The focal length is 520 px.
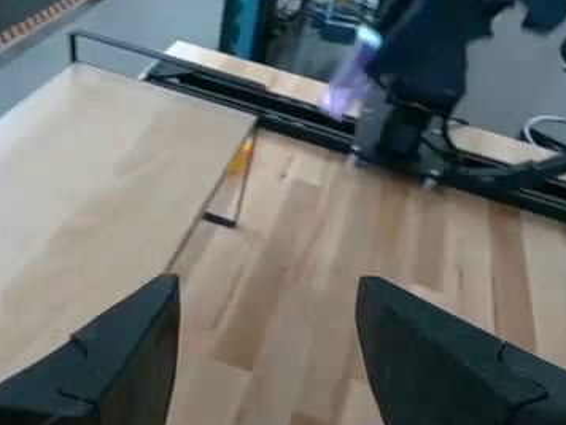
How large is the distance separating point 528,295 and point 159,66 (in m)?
0.591

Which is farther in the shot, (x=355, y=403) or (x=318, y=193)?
(x=318, y=193)

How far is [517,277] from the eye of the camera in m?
0.624

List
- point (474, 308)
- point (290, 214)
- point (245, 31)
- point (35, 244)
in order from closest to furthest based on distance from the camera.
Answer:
point (35, 244) → point (474, 308) → point (290, 214) → point (245, 31)

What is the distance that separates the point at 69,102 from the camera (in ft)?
1.484

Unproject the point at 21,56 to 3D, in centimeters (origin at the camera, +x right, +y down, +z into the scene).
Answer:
(-124.8, -74.5, 233.0)

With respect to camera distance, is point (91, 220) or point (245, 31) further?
point (245, 31)

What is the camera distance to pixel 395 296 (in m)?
0.097

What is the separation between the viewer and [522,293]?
0.606 m

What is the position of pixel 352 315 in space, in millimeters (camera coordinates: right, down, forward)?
(69, 105, 533)

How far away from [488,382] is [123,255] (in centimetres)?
30.2

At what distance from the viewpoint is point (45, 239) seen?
1.092 feet

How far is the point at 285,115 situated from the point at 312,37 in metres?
2.156

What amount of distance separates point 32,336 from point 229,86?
571 mm

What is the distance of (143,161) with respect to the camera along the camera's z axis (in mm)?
413

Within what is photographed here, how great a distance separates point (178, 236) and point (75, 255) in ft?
0.235

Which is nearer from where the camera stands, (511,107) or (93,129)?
(93,129)

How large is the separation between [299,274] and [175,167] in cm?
20.5

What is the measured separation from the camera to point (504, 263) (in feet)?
2.095

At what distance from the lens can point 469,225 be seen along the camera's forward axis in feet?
2.230

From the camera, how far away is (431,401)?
80mm

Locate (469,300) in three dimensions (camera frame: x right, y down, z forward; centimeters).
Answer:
(20.1, 9.5, 58.2)

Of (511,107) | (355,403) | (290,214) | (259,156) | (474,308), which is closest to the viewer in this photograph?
(355,403)
